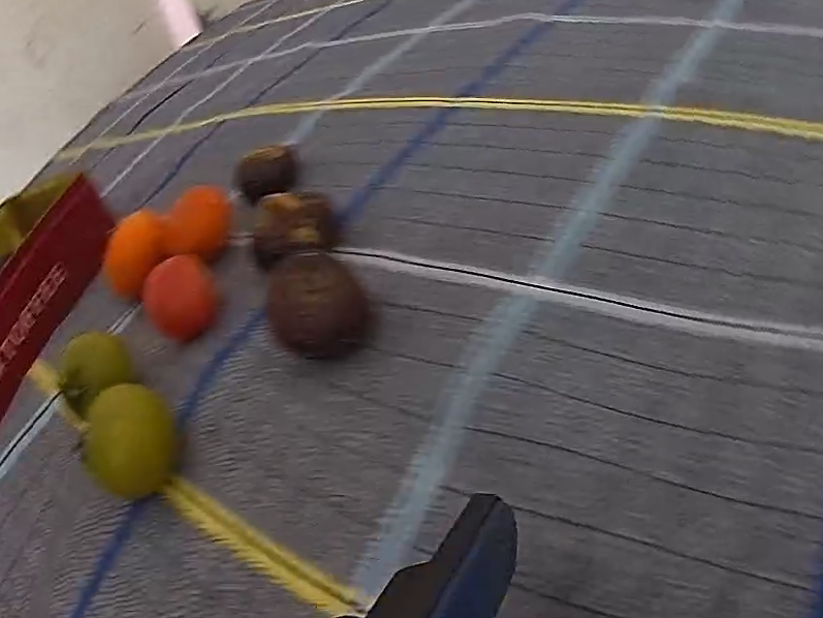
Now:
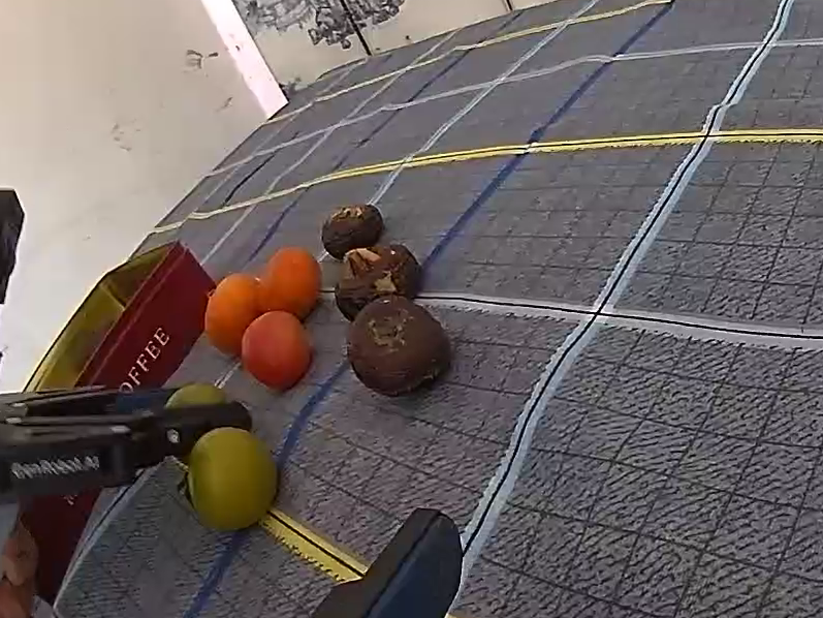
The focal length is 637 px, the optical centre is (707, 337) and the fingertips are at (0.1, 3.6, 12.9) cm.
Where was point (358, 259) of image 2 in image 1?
[276, 205]
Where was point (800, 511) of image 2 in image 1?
[757, 509]
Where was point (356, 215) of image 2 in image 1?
[273, 156]
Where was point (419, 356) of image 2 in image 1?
[341, 316]
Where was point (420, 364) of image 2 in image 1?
[340, 326]
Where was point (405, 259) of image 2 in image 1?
[325, 209]
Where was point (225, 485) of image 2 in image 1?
[128, 446]
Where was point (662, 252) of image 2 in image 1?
[605, 227]
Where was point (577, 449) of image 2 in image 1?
[516, 430]
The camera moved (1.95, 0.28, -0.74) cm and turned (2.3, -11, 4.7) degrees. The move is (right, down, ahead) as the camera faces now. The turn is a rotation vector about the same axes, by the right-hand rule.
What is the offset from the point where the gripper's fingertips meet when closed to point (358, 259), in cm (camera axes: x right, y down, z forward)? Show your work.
Match in image 1: (276, 205)
Lens distortion: too large to triangulate
Depth: about 23.5 cm
Right of the camera: about -14.5 cm
Down from the camera: about -3.2 cm
Offset = (right, down, depth) - fingertips = (-14.5, -3.2, 23.5) - (0.1, 3.6, 12.9) = (-14.6, -6.8, 10.6) cm
Would the fingertips close on that exact spot? no
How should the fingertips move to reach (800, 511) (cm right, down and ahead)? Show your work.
Match in image 1: (757, 509)
Lens distortion: small
Corrected for the turn = (757, 509) rotated by (-2.3, 11, -4.7) degrees = (901, 534)
Disparity in x = 901 - 800 = 101 px
Pixels from centre = 901 - 707 = 194 px
Depth = (focal length * move right - pixels from centre * move ahead) / disparity = (637 * 1.95 - 194 * (-0.74)) / 101 = (1242.15 - (-143.56)) / 101 = 1385.71 / 101 = 13.7 cm
Right of the camera: about 2.1 cm
Down from the camera: about 3.9 cm
Offset = (right, down, depth) - fingertips = (2.1, 3.9, 13.7) - (0.1, 3.6, 12.9) = (2.0, 0.3, 0.8) cm
Would the fingertips close on that exact spot? maybe
